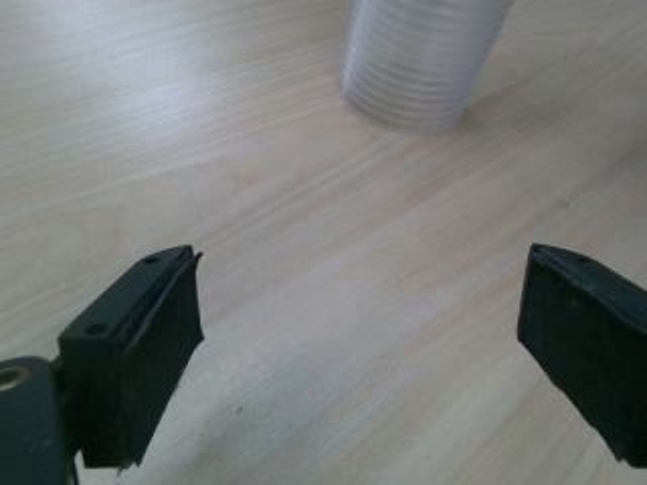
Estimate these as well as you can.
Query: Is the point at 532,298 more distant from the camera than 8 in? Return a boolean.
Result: False
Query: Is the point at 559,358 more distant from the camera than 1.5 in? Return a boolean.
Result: True
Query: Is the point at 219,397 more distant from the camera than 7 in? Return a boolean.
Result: False
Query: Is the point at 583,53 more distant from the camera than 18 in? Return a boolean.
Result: False
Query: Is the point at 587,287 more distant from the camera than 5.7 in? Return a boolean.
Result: False
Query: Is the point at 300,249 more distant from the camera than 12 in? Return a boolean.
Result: False
